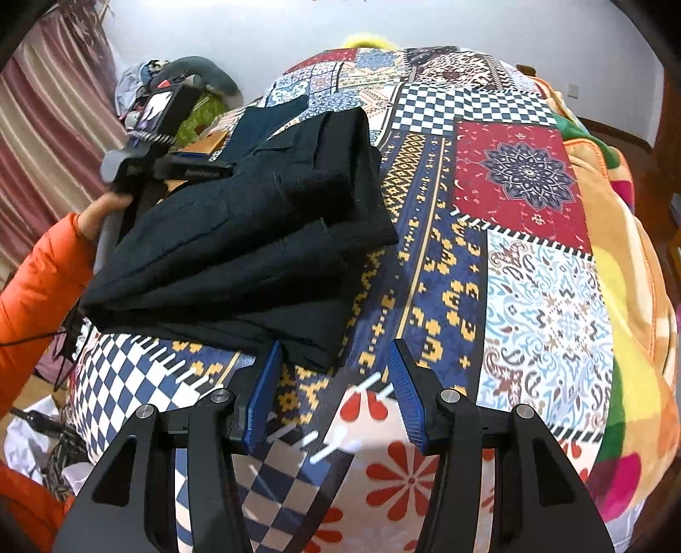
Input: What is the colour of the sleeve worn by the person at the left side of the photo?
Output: Bright orange
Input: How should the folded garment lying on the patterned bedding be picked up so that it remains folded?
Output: Grip all of the folded layers together at one edge and lift slowly while supporting the underside.
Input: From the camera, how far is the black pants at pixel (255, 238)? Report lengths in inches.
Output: 4.3
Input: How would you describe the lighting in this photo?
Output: Bright and fairly even indoor lighting
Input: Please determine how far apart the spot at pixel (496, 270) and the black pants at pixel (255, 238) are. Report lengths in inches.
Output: 6.4
